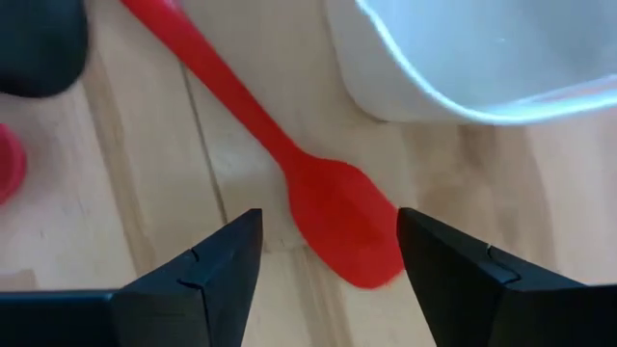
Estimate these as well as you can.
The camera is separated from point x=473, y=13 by 14 centimeters.
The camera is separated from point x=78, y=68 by 13 centimeters.
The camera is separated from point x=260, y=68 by 14 centimeters.
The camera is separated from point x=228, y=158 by 14 centimeters.
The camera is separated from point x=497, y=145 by 14 centimeters.
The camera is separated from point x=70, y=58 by 13 centimeters.
